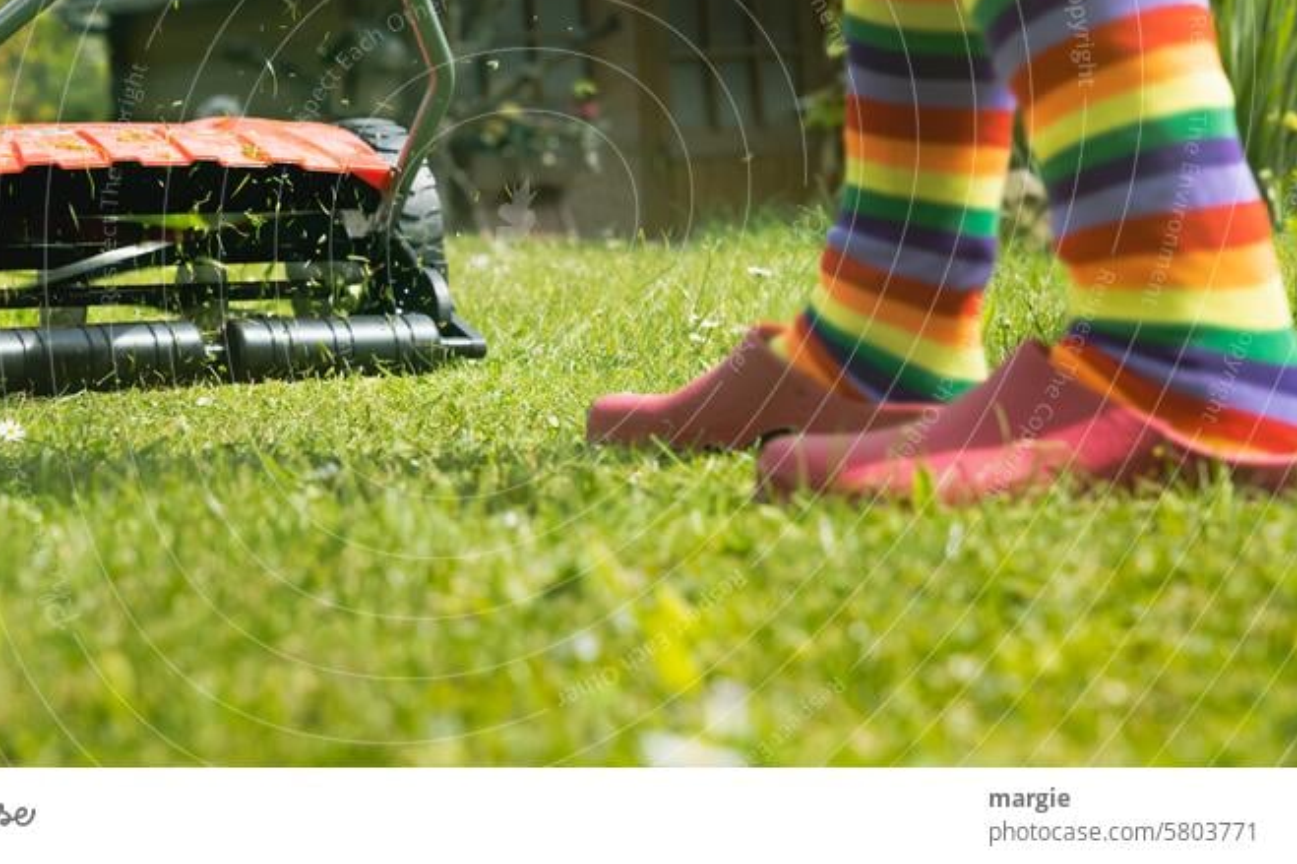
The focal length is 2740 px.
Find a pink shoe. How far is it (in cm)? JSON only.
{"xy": [739, 404], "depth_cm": 164.7}
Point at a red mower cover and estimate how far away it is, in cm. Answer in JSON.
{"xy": [128, 148], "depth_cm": 211.4}
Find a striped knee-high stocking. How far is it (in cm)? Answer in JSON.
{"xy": [906, 156], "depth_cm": 159.4}
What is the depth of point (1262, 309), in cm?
139.5
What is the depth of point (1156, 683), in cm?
120.2
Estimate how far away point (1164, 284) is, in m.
1.389
